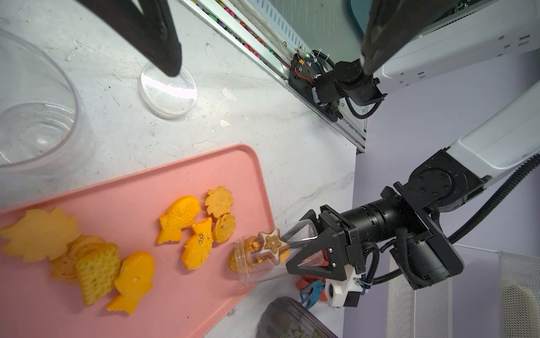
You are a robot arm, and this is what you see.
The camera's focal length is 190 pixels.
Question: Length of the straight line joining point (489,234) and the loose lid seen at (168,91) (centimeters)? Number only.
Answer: 69

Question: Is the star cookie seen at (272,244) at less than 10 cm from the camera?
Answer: nope

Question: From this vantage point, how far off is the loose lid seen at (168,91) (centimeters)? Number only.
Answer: 25

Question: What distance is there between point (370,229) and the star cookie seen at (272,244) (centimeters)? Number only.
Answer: 14

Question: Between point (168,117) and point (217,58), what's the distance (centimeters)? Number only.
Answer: 12

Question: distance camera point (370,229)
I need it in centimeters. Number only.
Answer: 27

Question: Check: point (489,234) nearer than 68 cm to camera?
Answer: yep

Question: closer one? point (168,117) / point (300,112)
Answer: point (168,117)

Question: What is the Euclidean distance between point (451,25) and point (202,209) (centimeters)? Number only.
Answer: 44

